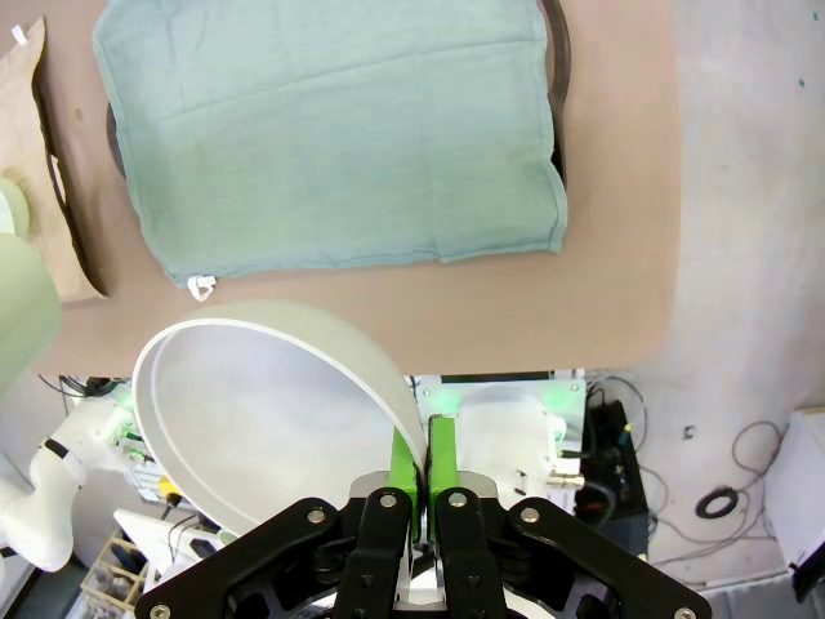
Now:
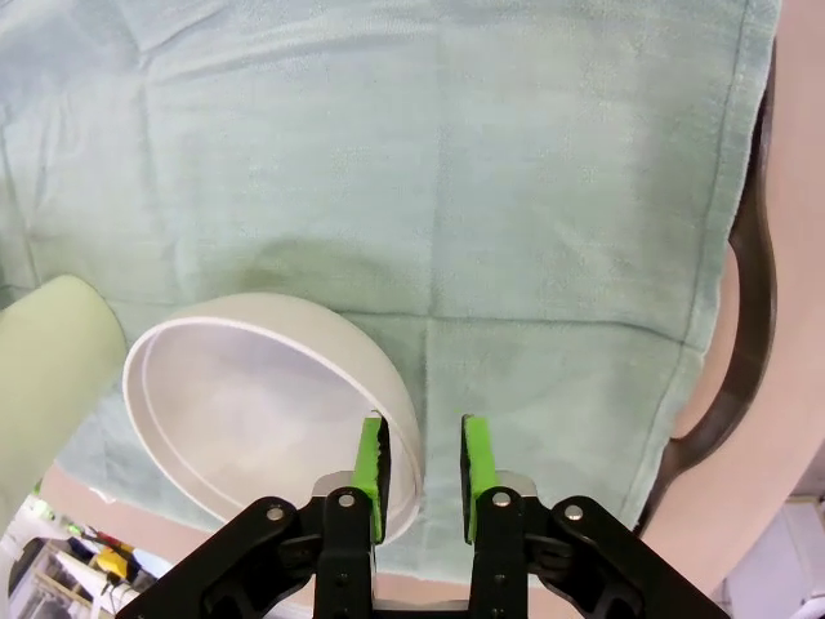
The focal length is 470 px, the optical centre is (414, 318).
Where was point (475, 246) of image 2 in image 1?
[431, 17]
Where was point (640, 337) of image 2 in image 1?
[517, 47]
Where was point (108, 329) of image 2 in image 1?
[241, 109]
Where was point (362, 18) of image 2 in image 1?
out of view
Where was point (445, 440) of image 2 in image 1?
[435, 125]
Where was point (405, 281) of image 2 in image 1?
[403, 39]
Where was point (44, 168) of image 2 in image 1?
[204, 32]
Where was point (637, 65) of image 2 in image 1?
out of view
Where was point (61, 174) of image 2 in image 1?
[217, 32]
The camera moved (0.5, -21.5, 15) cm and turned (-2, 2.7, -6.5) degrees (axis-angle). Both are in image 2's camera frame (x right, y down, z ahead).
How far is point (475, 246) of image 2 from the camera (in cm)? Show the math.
In image 1: (431, 17)
Lens distortion: too large to triangulate
Depth by eye ~ 15.2 cm
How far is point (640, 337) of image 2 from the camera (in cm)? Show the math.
In image 1: (517, 47)
Lens distortion: too large to triangulate
Depth by eye ~ 15.9 cm
